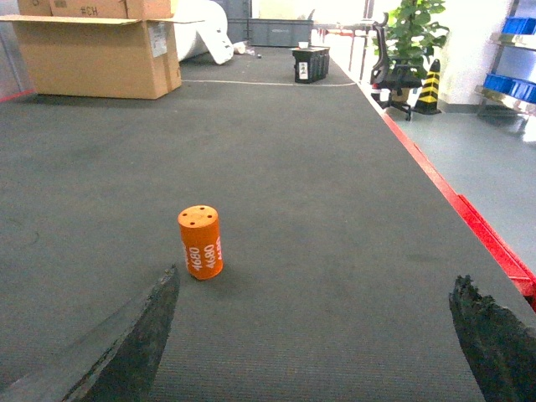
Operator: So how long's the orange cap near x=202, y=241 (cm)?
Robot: 9.1 centimeters
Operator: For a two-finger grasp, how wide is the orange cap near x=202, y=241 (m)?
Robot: 0.042 meters
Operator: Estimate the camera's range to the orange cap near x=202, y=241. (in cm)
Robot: 38.0 centimeters
